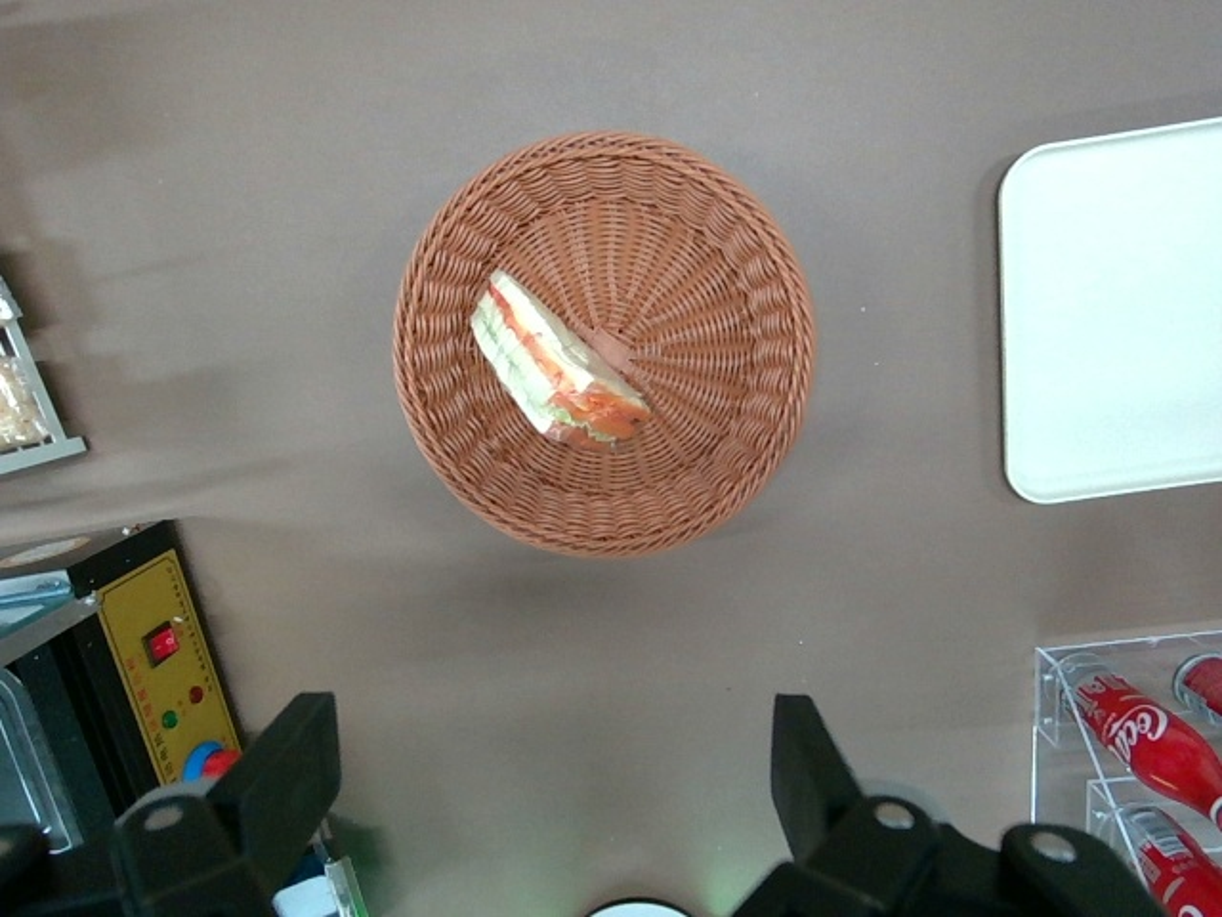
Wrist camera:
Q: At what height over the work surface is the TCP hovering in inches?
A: 16.7 inches
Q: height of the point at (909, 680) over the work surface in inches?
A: 0.0 inches
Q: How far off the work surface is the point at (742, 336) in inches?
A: 0.8 inches
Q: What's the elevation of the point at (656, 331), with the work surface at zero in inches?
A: 0.6 inches
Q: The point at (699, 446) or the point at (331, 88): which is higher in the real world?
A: the point at (699, 446)
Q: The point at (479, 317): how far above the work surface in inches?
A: 0.9 inches
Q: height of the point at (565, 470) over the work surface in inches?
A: 0.6 inches
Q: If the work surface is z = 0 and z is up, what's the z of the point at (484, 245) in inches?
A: 1.0 inches
